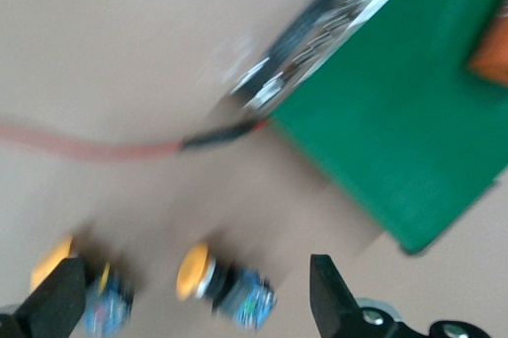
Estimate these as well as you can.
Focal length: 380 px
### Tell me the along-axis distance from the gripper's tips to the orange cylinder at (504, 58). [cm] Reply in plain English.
Projected onto the approach axis, the distance from the fingertips to the orange cylinder at (504, 58) comes to 7.5 centimeters.

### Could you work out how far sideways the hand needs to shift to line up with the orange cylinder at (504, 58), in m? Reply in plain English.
The horizontal offset in the image from the tool tip to the orange cylinder at (504, 58) is 0.181 meters right.

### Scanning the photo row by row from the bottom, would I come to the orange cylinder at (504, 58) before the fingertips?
No.

